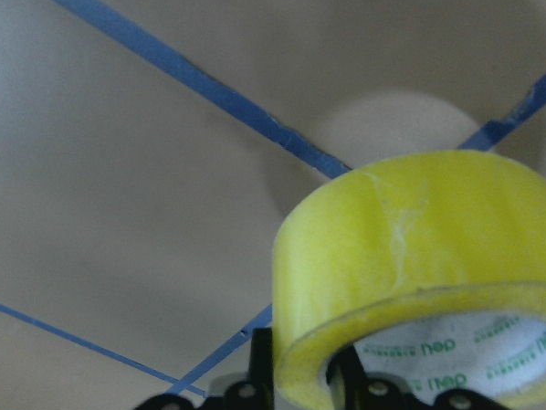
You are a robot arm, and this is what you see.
The image puts the spot at (x=85, y=39) at a depth of 0.158 meters.
The image puts the spot at (x=321, y=117) at a depth of 0.168 meters.
The image puts the spot at (x=161, y=224) at a depth of 0.220 meters.
The image puts the spot at (x=65, y=120) at a depth of 0.184 meters.
The image puts the spot at (x=219, y=228) at a depth of 0.217 meters.
The image puts the spot at (x=104, y=402) at a depth of 0.385 meters.
